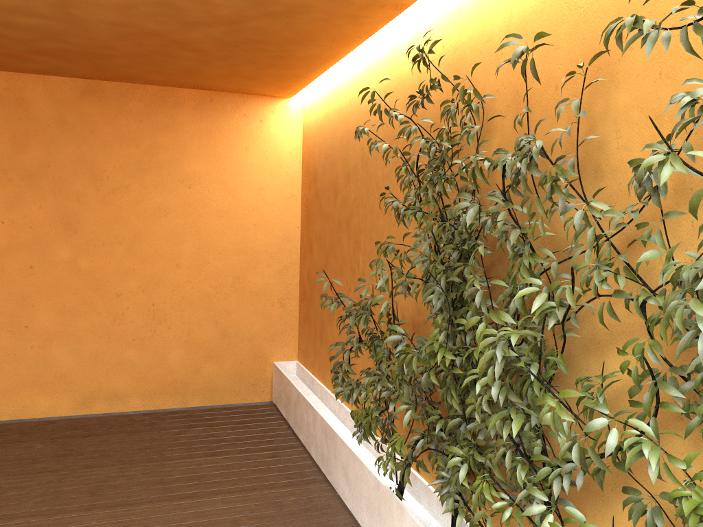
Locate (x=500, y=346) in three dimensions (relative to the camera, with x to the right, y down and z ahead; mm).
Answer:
(441, 247, 1806)

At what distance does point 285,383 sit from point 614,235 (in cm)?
413

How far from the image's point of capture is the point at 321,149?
536cm

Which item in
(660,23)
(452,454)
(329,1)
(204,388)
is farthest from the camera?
(204,388)

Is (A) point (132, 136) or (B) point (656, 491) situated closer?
(B) point (656, 491)

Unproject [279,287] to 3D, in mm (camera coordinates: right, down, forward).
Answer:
(-718, 235, 6035)

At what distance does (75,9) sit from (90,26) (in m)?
0.32

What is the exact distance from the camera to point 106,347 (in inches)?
219

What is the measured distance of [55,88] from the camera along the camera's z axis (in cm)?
526

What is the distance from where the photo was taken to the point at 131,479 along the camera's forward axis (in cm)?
418

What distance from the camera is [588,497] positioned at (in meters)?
2.15

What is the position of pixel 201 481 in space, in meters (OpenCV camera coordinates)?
(-1.03, 1.50, 4.19)

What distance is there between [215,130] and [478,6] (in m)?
3.41

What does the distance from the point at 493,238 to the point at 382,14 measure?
5.07ft

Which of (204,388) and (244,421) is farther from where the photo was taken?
(204,388)

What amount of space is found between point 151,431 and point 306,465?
1.48 meters

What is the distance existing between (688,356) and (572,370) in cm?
52

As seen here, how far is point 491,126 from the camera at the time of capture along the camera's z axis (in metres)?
2.76

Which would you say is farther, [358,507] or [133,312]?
[133,312]

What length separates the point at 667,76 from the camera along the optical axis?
6.03ft

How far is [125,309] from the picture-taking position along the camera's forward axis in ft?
18.3

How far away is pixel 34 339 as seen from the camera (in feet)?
17.6

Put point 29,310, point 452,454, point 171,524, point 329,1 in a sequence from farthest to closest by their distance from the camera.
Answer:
point 29,310 > point 171,524 > point 329,1 > point 452,454
